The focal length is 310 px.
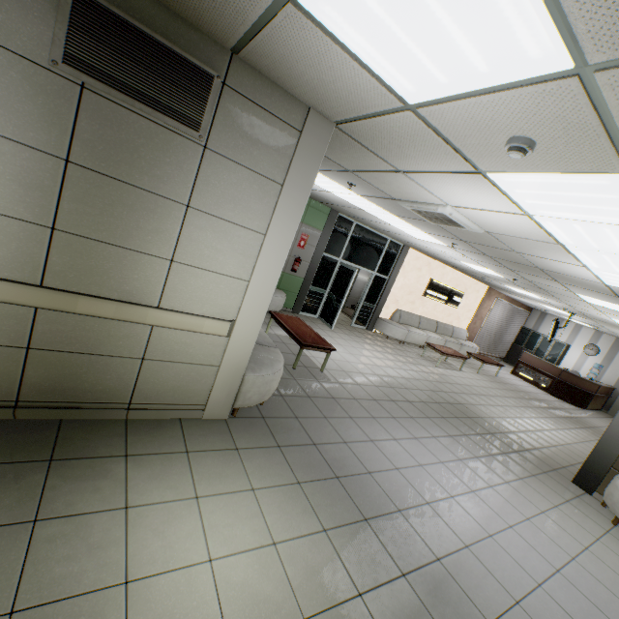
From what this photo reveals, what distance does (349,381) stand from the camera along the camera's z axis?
604 cm

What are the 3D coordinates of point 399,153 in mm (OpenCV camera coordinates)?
(866, -1496, 2965)

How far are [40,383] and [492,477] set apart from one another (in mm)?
5687

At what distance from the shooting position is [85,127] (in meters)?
2.12

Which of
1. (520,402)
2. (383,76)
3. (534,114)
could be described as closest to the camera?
(534,114)

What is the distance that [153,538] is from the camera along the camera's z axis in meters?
2.09

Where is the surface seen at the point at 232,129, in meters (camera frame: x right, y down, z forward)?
(-0.63, -1.48, 2.55)

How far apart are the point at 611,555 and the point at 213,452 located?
16.7ft

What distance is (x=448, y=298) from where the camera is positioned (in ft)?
42.3

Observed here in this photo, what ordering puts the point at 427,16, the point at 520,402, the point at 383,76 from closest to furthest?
the point at 427,16 → the point at 383,76 → the point at 520,402

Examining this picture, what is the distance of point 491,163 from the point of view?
8.04ft

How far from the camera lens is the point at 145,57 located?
2.12m

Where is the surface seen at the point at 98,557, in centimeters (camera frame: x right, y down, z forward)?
(-128, 150, 188)

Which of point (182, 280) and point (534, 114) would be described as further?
point (182, 280)

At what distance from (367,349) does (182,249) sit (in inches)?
271

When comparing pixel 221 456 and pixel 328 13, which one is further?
pixel 221 456

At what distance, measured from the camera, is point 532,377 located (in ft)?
44.5

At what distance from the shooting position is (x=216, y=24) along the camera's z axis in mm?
2049

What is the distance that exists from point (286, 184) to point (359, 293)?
40.2 feet

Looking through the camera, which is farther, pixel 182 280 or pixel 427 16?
pixel 182 280

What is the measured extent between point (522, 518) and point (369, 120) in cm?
492

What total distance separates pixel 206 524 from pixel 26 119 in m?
3.03

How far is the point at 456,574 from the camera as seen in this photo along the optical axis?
108 inches
